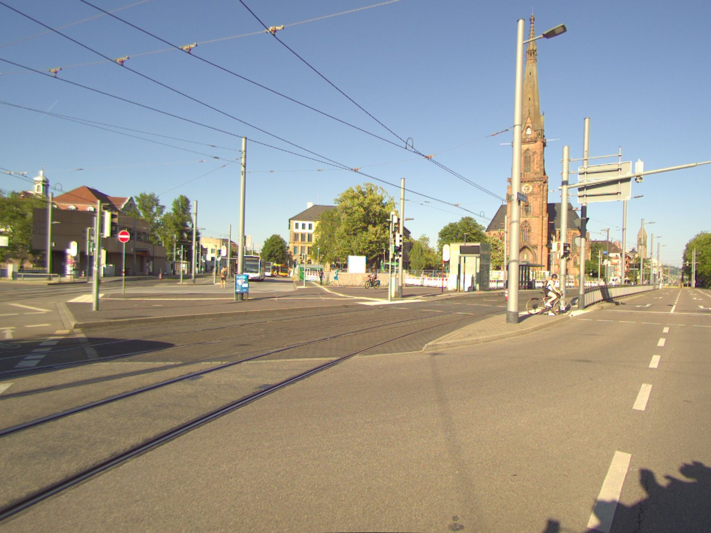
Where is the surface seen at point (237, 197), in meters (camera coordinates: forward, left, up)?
(21.65, 5.74, 3.23)

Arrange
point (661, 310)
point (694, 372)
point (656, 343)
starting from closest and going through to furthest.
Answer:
point (694, 372)
point (656, 343)
point (661, 310)

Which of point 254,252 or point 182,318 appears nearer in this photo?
point 182,318

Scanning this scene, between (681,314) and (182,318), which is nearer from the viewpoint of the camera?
(182,318)

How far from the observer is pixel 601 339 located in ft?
32.7

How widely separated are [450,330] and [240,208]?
1427 centimetres

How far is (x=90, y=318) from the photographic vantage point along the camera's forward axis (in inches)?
456

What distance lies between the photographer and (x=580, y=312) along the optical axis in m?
17.3

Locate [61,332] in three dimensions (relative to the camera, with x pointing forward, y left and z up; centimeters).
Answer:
(1019, 664, -143)

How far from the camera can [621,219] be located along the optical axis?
3713 cm

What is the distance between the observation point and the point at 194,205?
39906 millimetres

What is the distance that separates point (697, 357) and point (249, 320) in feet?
35.4

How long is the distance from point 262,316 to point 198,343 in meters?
5.20

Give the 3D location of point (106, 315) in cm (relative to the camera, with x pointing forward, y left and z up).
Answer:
(1295, 715, -137)

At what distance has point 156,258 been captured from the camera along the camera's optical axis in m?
72.6

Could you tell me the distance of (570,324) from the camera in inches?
504

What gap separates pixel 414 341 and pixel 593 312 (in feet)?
35.6

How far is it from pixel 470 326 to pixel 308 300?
9.61 metres

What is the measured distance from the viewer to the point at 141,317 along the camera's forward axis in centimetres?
1252

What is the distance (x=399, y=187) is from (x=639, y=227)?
41.2 m

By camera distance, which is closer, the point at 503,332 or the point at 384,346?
the point at 384,346

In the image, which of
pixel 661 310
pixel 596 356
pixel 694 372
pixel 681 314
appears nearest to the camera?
pixel 694 372

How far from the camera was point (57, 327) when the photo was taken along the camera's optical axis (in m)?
10.6
